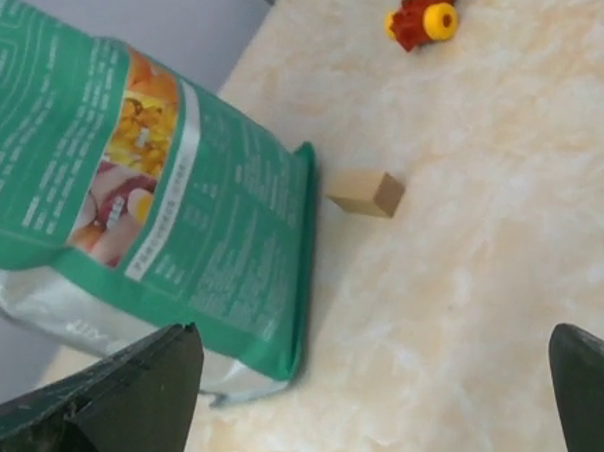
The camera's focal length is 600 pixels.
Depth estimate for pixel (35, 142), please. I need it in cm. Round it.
Looks like 34 cm.
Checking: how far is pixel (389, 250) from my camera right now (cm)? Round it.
Somewhere near 41 cm.
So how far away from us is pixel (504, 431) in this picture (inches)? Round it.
Somewhere near 11 in.
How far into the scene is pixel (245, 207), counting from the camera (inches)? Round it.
I'd estimate 16 in.
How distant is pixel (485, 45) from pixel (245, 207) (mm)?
218 mm or so.
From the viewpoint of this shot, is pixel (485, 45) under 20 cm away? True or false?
False.
